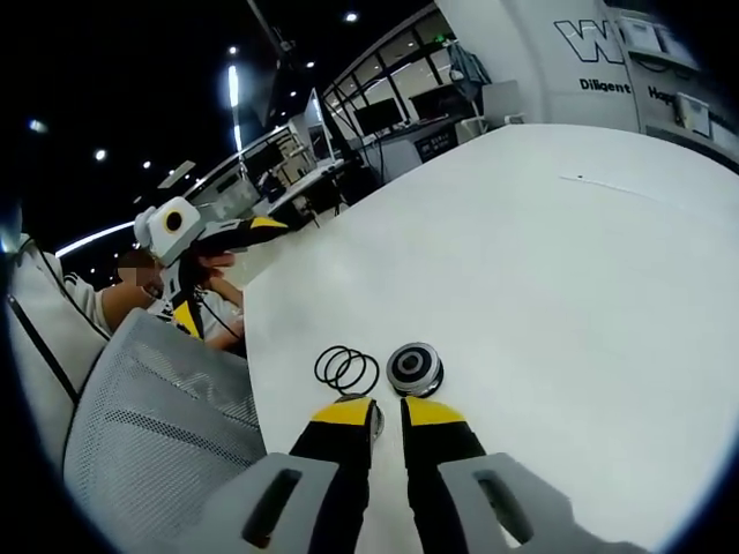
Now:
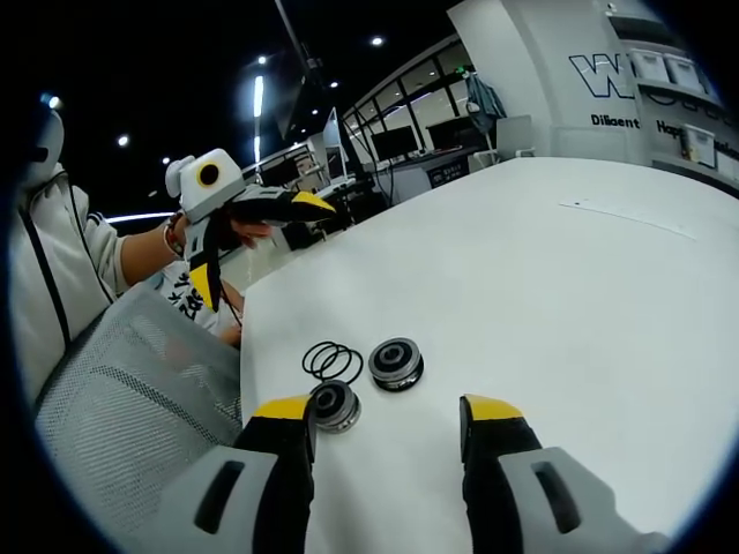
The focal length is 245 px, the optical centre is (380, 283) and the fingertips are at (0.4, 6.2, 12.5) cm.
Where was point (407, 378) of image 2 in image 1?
[429, 385]
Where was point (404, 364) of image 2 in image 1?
[425, 373]
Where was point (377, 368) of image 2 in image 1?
[396, 378]
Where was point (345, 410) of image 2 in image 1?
[373, 420]
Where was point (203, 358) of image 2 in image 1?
[210, 375]
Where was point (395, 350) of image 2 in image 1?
[413, 357]
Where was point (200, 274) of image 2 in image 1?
[183, 311]
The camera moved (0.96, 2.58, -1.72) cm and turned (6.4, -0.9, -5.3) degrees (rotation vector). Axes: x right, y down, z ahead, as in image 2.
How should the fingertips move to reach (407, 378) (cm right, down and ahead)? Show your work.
In image 1: (429, 385)
Lens distortion: too large to triangulate
Depth by eye: about 17.1 cm
Right of the camera: about 2.0 cm
Down from the camera: about 7.0 cm
Offset = (right, down, depth) - fingertips = (2.0, 7.0, 17.1) - (0.4, 6.2, 12.5) = (1.6, 0.8, 4.6) cm
Would the fingertips close on that exact spot? no
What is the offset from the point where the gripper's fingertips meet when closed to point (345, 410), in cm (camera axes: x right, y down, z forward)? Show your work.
In image 1: (373, 420)
Lens distortion: too large to triangulate
Depth by eye: about 15.7 cm
Right of the camera: about -2.5 cm
Down from the camera: about 9.0 cm
Offset = (right, down, depth) - fingertips = (-2.5, 9.0, 15.7) - (0.4, 6.2, 12.5) = (-2.9, 2.8, 3.2) cm
Would the fingertips close on that exact spot? no
